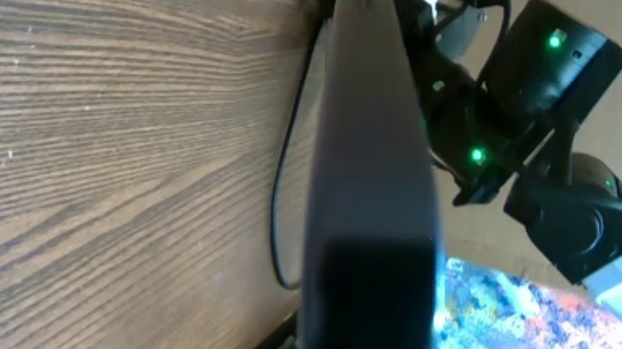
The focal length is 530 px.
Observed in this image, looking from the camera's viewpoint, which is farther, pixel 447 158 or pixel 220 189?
pixel 220 189

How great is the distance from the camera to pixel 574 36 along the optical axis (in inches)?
11.96

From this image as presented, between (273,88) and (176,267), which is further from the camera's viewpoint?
(273,88)

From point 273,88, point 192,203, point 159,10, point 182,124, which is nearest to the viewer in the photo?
point 159,10

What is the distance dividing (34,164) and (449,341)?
38.27 inches

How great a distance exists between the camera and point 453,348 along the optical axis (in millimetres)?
1046

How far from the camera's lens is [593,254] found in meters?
0.326

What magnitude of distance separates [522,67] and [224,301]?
280 mm

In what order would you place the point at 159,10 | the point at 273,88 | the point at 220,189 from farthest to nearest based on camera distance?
the point at 273,88
the point at 220,189
the point at 159,10

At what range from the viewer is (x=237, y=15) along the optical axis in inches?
13.58

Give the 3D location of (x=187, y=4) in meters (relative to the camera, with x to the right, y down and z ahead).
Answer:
(-0.068, -0.094, 0.298)

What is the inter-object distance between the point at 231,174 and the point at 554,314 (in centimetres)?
81.5

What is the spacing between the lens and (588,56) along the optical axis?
30.7 cm

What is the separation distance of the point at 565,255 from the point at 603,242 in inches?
0.92

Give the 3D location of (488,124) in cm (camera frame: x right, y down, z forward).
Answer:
(11.4, -3.2, 33.7)

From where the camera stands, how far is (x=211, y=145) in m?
0.353

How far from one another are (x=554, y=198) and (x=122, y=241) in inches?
10.06

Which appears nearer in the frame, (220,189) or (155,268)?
(155,268)

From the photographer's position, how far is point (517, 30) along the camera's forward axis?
0.324m

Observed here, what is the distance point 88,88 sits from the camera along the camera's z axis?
0.249 metres

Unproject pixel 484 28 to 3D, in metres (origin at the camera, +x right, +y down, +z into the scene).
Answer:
(0.282, -0.236, 0.853)

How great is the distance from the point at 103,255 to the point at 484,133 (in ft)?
0.786

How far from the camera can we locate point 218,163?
0.367 metres
